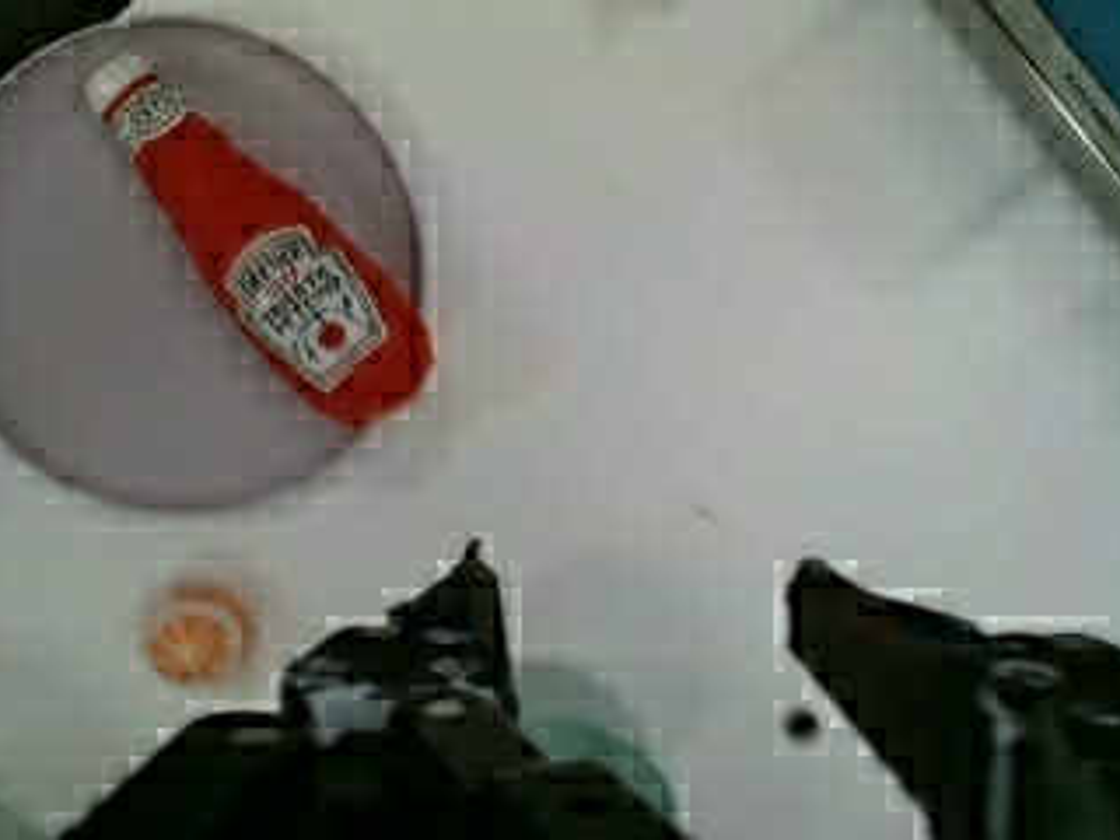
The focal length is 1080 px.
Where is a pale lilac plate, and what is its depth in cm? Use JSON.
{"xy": [64, 351], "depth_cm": 51.6}
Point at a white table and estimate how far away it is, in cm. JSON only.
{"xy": [733, 316], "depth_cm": 54.3}
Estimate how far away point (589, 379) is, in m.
0.54
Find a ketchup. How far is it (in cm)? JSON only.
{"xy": [267, 264], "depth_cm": 46.5}
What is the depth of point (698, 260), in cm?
54.0
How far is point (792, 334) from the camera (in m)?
0.55
